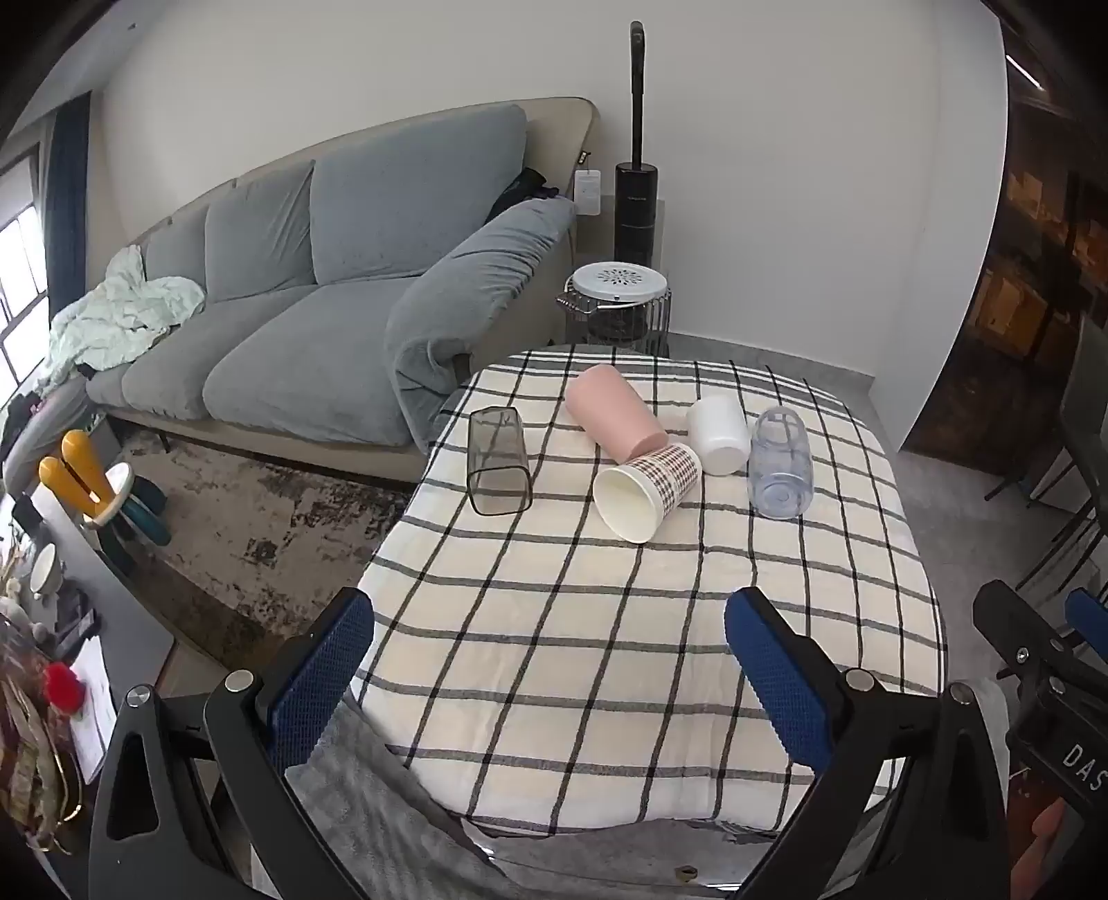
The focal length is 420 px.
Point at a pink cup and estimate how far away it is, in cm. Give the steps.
Pixel: (613, 412)
Edge pixels: (589, 437), (639, 395)
Apparent span = sqrt((639 - 589)^2 + (437 - 395)^2) = 65 px
Physical span ≈ 7.1 cm
Distance from the camera = focal length * physical span / apparent span = 420 * 7.1 / 65 = 45.9 cm
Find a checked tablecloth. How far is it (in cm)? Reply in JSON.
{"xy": [624, 658], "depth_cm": 31.2}
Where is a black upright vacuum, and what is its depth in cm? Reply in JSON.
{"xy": [636, 180], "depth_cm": 87.3}
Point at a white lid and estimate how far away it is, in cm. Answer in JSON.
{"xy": [620, 280], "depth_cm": 72.8}
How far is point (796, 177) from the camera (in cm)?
90.8
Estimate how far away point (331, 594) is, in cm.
87.3
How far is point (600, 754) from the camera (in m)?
0.259
